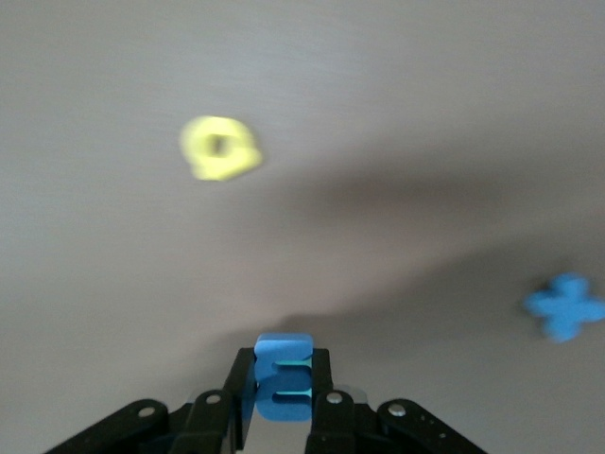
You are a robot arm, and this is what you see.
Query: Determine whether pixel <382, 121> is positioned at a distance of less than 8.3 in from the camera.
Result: yep
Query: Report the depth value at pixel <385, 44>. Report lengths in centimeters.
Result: 14.6 cm
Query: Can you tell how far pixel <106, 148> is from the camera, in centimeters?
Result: 16.8 cm
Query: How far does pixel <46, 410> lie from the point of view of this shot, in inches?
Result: 8.3 in
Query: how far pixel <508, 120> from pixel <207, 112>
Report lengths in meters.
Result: 0.126 m
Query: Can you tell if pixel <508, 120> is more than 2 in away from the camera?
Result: yep
